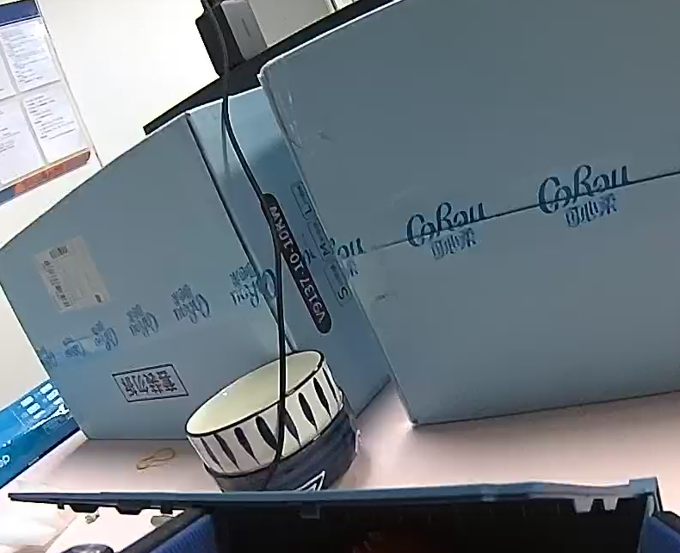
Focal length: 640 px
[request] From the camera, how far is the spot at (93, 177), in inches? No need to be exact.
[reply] 21
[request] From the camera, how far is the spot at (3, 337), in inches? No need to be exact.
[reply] 78
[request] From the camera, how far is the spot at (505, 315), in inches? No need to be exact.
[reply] 15
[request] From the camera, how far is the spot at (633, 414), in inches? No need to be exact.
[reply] 14
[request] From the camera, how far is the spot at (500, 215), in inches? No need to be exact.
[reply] 14
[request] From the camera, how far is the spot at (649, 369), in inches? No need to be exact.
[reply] 14
